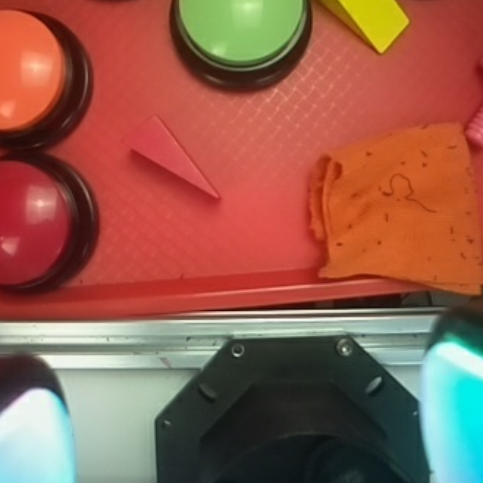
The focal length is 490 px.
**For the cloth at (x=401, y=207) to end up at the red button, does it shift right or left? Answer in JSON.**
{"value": "left"}

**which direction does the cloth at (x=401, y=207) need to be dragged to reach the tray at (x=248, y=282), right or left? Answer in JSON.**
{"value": "left"}

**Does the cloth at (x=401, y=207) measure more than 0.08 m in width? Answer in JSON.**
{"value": true}

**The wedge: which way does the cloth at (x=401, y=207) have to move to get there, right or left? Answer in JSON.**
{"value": "left"}

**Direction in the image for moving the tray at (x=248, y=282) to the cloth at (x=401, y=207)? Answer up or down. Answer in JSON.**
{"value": "up"}

